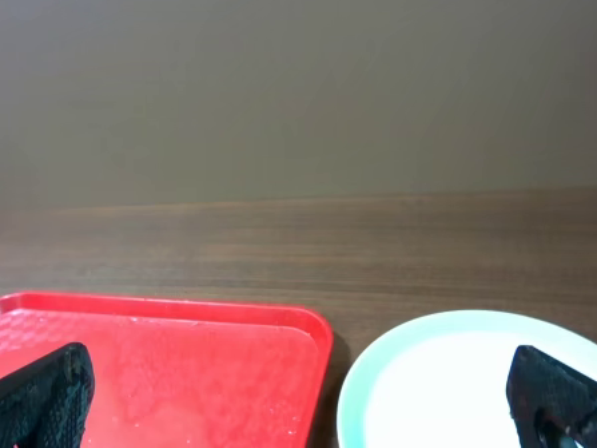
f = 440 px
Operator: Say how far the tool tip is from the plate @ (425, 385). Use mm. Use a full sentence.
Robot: The plate @ (425, 385) sits 245mm from the gripper's fingertips.
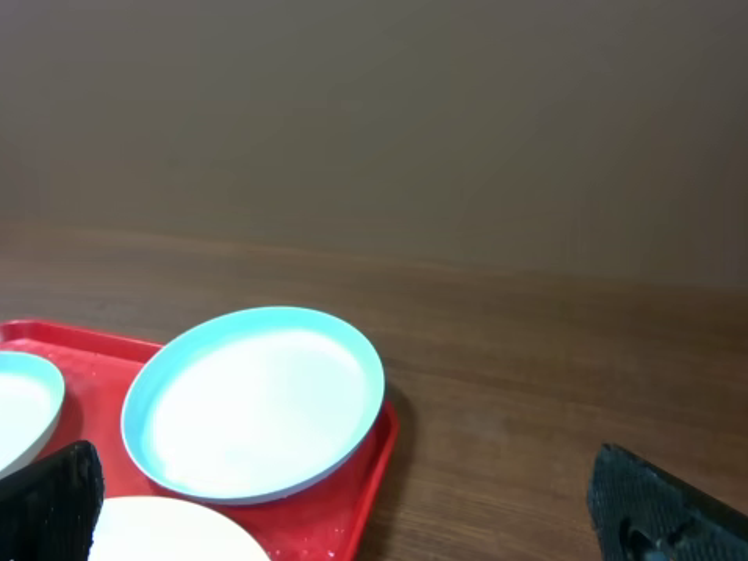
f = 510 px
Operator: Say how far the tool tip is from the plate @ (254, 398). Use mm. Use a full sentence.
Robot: The plate @ (254, 398) sits 303mm from the gripper's fingertips.
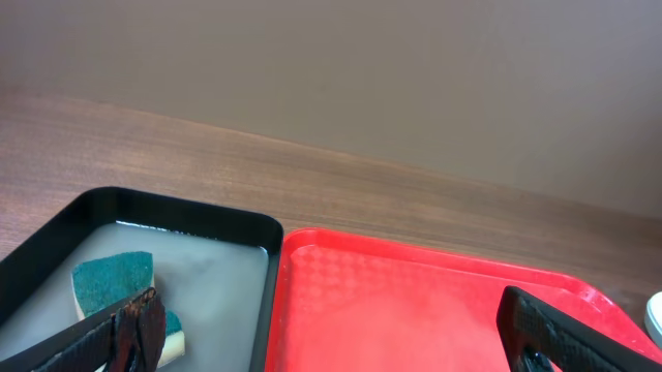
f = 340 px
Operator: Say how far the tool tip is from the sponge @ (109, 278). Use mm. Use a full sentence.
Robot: The sponge @ (109, 278) sits 221mm from the gripper's fingertips.
